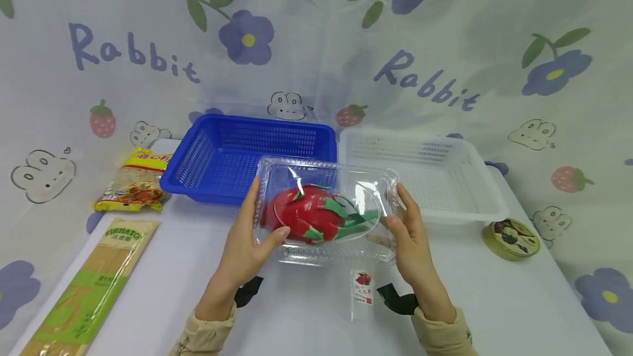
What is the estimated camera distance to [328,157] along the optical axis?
579 millimetres

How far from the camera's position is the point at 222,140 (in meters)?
0.669

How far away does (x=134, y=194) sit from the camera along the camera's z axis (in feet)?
1.713

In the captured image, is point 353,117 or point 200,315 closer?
point 200,315

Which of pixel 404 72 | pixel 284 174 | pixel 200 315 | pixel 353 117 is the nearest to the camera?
pixel 200 315

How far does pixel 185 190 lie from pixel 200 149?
12.9 cm

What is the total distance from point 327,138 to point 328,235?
1.072ft

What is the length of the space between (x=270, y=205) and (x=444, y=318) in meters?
0.271

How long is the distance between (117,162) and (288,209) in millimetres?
495

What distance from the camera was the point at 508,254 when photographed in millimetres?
558

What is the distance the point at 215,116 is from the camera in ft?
2.057

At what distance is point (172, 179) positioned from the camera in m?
0.496

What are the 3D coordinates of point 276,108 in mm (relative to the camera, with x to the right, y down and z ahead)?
(-99, -190, 613)

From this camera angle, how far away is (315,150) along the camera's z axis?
685 mm

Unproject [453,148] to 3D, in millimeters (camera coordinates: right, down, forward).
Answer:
(365, -87, 680)

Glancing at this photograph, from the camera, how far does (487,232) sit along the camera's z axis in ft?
1.895

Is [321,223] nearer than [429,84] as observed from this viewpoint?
Yes

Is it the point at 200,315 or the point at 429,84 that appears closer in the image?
the point at 200,315

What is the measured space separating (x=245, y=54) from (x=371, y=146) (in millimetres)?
390

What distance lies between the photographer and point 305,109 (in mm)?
612

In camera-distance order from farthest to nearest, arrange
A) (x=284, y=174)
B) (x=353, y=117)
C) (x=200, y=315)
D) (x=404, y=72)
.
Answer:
(x=353, y=117), (x=404, y=72), (x=284, y=174), (x=200, y=315)

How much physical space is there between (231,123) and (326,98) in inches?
10.11

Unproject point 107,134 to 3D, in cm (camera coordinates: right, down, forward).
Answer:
(-44.7, -10.3, 52.7)
